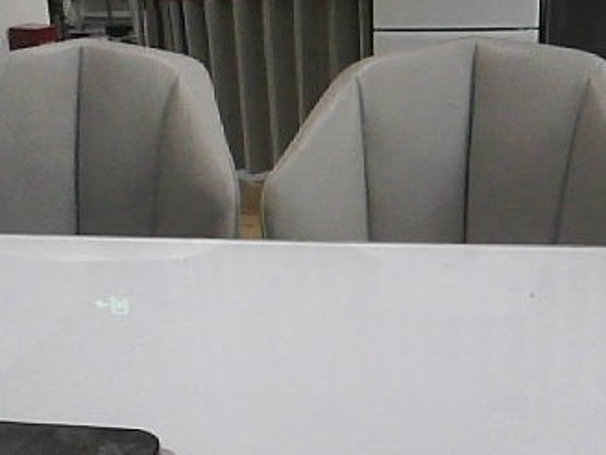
Guess how far pixel (568,380) is from the lens.
59.4 centimeters
Could you estimate how far pixel (82,402) is from the camera?
59.6 centimeters
I'd like the distance from the camera to pixel (468,49).
119.2 centimeters
how far is it pixel (468,49) to pixel (307,405)
73.8 centimeters
Does pixel (307,405) sit beyond the 93 centimeters mark from the camera? Return a boolean.
false
